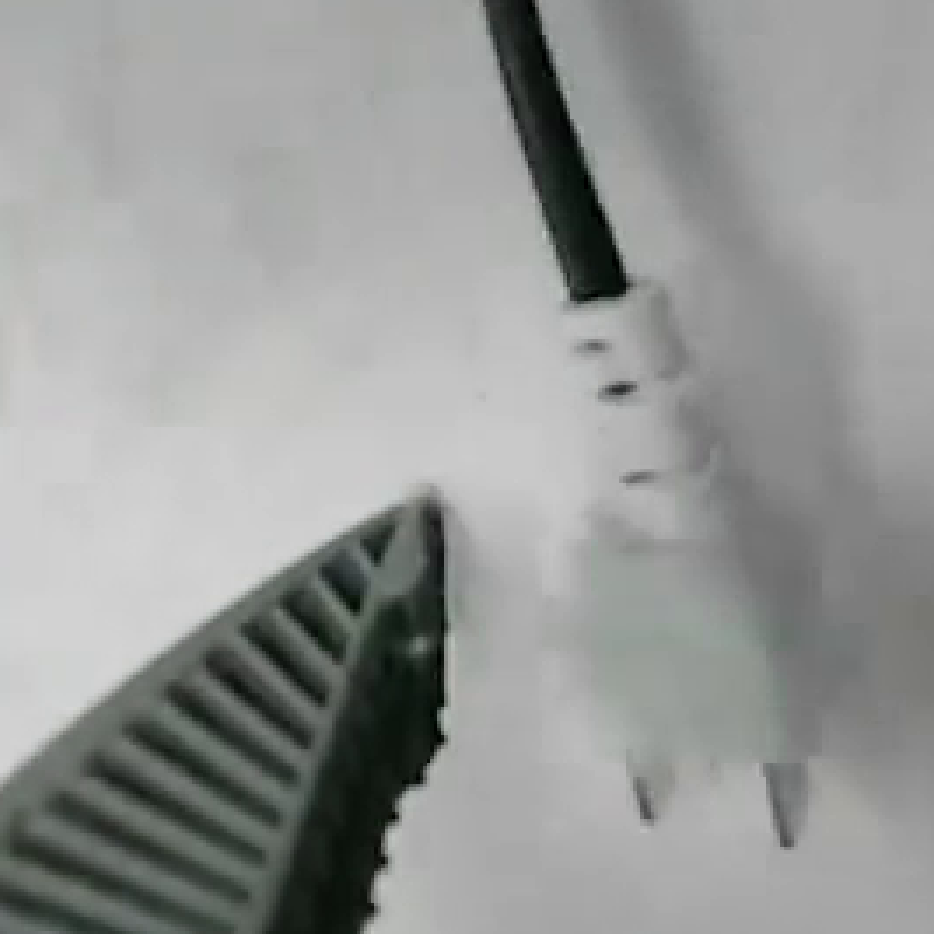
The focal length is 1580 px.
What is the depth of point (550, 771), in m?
0.152
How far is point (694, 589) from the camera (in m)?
0.142
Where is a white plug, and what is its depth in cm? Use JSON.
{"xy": [676, 634], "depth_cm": 14.4}
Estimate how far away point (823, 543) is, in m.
0.140
